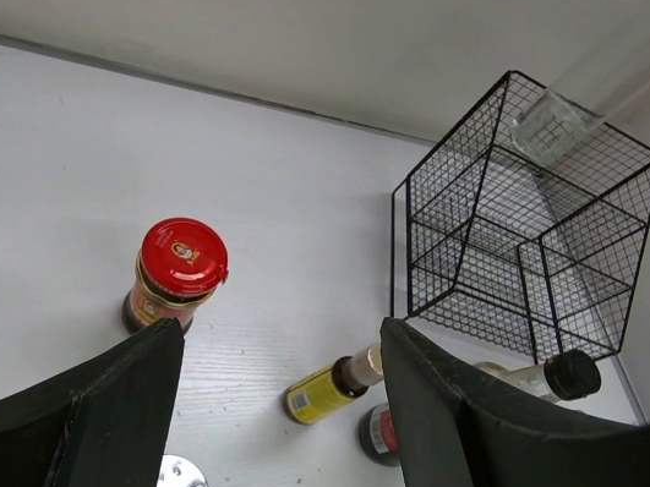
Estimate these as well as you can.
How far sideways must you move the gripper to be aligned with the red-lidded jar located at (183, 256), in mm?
80 mm to the left

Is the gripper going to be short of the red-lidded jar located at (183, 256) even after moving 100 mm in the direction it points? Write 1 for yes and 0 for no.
1

